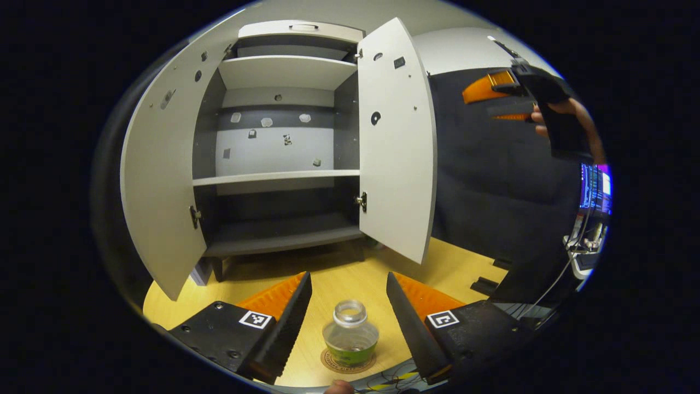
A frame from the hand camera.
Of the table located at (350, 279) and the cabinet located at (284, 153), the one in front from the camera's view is the table.
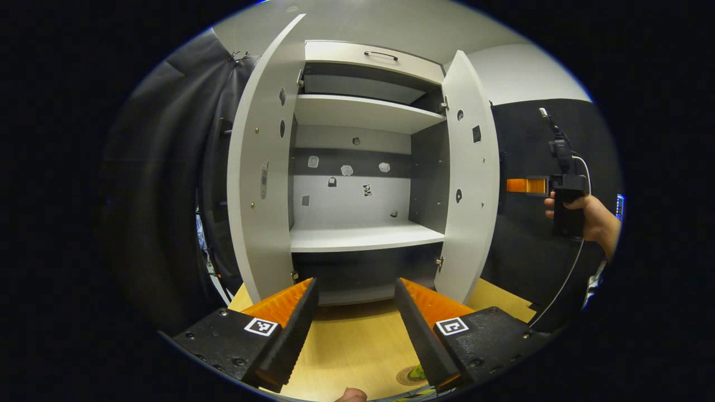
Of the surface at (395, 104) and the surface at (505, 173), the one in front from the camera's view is the surface at (395, 104).
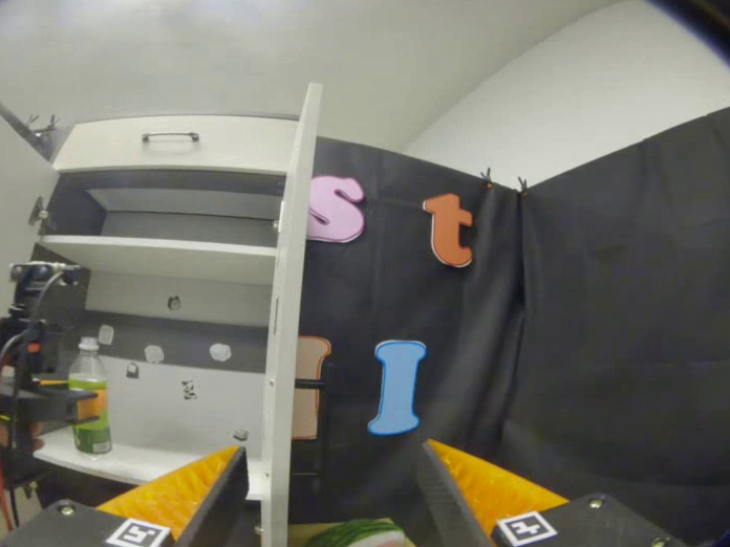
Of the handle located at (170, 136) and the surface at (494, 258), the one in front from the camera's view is the handle located at (170, 136).
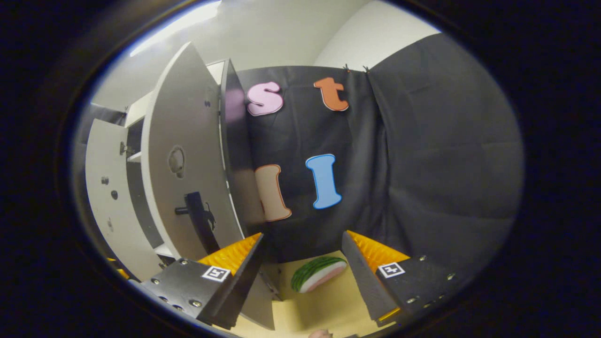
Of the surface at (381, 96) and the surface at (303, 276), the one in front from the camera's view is the surface at (303, 276).
